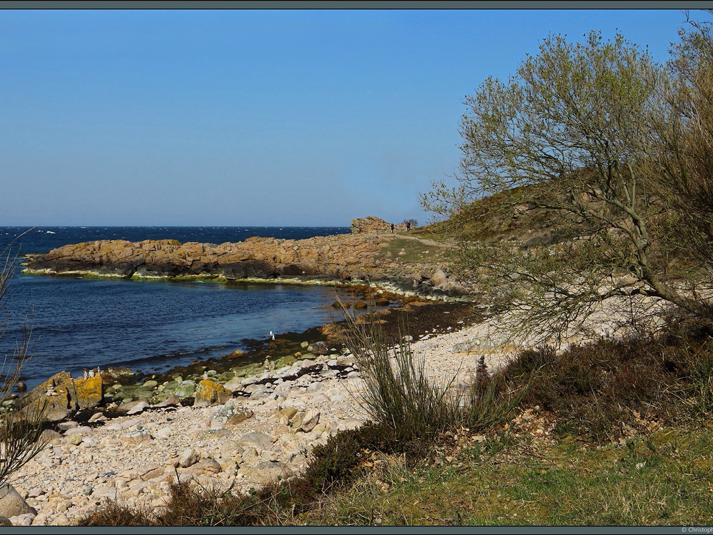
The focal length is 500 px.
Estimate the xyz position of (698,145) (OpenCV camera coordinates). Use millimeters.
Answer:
(4529, -1622, 6730)

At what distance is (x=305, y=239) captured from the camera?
5884 cm

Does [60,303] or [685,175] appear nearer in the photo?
[685,175]

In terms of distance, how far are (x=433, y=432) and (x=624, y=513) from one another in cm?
293

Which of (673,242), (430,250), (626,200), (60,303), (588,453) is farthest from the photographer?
(430,250)

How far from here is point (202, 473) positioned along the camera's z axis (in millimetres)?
8161

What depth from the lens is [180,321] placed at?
27.0m

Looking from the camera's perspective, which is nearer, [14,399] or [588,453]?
[588,453]

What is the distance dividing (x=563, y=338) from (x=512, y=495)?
6.71 m

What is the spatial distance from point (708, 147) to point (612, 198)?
2758 millimetres

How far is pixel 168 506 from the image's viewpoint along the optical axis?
20.0 feet

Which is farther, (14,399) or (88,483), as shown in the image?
(14,399)

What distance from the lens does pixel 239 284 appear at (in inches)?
1689

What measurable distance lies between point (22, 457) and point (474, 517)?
483 centimetres

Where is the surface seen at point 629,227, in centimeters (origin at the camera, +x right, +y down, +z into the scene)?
(505, -73, 936)

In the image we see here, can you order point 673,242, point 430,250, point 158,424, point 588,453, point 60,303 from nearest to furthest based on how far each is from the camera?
point 588,453, point 673,242, point 158,424, point 60,303, point 430,250

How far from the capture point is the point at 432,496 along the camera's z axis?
5694 millimetres

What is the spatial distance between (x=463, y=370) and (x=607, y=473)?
7.52 metres

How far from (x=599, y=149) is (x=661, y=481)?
6.01 metres

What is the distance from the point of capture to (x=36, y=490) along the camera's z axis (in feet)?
26.4

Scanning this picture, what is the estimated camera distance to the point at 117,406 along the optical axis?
45.6 ft

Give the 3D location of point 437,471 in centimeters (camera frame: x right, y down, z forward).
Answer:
(103, 261, 642)

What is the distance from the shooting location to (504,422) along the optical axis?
7.72 m
